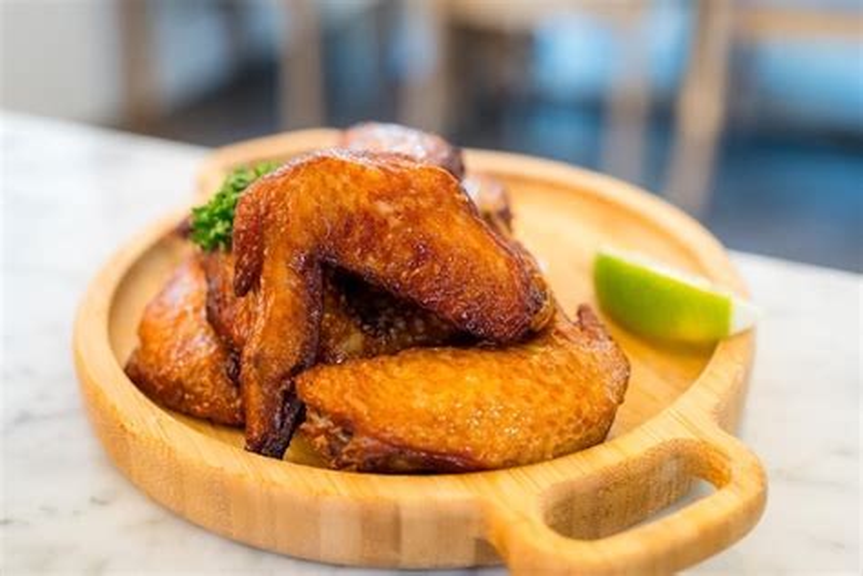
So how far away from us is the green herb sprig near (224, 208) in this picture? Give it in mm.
551 millimeters.
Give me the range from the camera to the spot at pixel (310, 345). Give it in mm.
492 millimeters.
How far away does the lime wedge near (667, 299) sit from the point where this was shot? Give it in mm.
568 millimeters.
